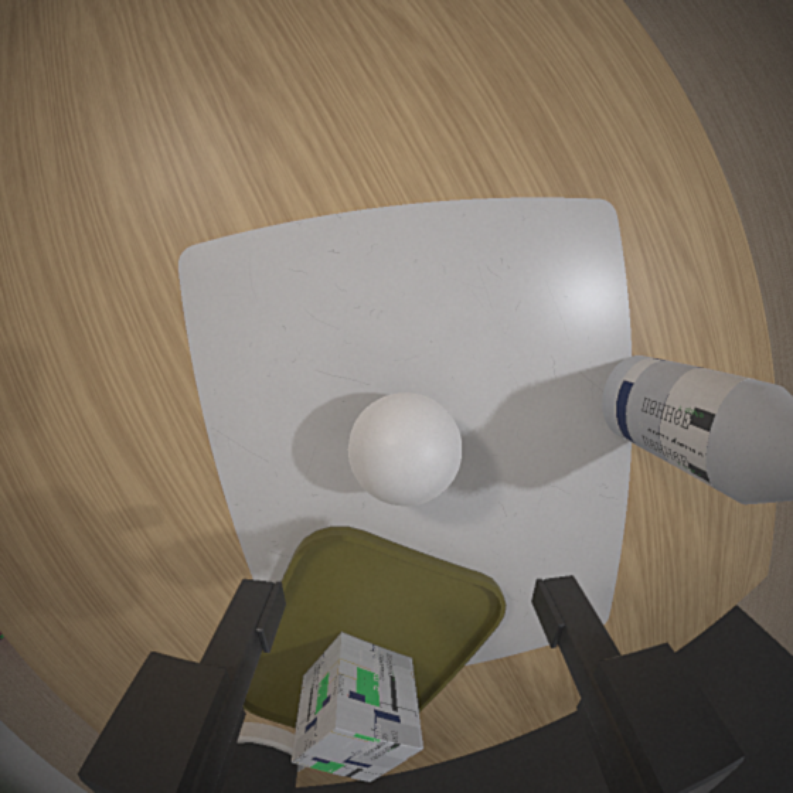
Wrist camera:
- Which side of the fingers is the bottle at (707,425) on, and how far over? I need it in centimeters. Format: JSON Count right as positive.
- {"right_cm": 13.2}
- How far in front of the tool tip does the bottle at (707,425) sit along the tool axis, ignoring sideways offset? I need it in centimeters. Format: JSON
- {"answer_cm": 2.6}
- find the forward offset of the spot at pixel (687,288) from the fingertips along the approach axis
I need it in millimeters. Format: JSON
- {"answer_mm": 125}
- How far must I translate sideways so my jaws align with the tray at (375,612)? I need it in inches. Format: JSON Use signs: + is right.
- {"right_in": -0.7}
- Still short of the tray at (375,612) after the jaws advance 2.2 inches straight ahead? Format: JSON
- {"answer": true}
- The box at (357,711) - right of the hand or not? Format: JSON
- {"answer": false}
